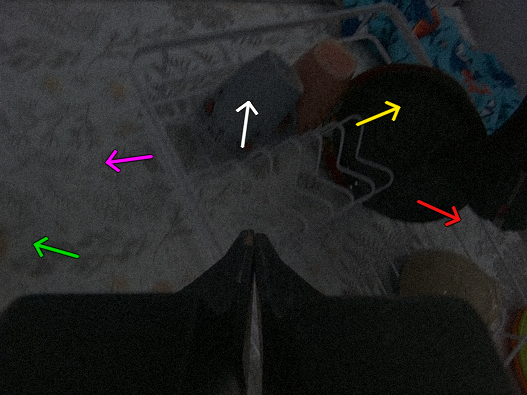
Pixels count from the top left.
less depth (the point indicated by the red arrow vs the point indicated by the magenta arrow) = point indicated by the magenta arrow
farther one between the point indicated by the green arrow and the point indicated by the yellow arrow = point indicated by the yellow arrow
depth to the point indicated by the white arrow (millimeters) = 271
